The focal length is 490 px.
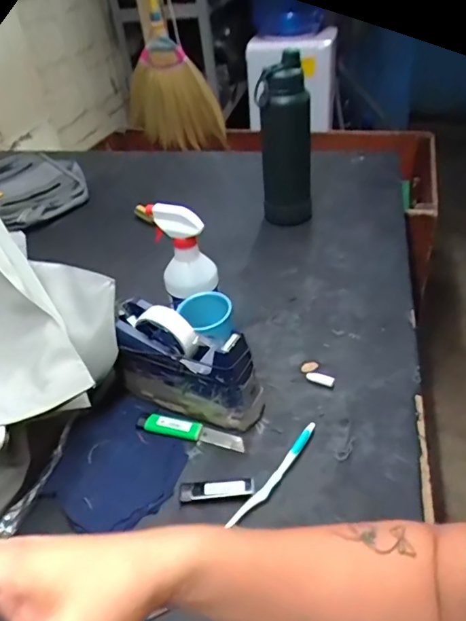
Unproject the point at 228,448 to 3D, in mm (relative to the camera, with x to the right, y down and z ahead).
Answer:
(-5, 163, 582)

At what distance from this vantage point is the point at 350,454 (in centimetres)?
55.1

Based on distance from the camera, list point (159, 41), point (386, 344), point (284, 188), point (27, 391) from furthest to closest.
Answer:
point (159, 41) > point (284, 188) > point (386, 344) > point (27, 391)

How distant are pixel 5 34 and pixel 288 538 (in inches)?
64.99

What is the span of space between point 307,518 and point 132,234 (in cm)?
78.5

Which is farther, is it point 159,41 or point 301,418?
point 159,41

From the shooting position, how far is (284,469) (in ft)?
1.773

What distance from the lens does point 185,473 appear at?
0.551m

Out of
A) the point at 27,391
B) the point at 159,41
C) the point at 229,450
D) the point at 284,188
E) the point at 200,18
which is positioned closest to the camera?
the point at 27,391

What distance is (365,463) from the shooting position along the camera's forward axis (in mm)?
543

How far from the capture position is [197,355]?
590 mm

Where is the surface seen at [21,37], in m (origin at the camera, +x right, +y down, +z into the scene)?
(-0.667, -0.862, 1.551)

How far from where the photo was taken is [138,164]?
1.181m

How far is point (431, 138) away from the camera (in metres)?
1.606

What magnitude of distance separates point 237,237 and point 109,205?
347 millimetres

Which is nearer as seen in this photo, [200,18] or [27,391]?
[27,391]

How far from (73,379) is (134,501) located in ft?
0.502

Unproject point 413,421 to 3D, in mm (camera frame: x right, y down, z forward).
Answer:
(213, 131, 581)

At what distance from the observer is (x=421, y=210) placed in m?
1.257

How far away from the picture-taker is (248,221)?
1.024 metres

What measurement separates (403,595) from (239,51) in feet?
8.166

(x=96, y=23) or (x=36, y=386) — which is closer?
(x=36, y=386)

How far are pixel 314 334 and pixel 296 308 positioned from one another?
0.064 meters
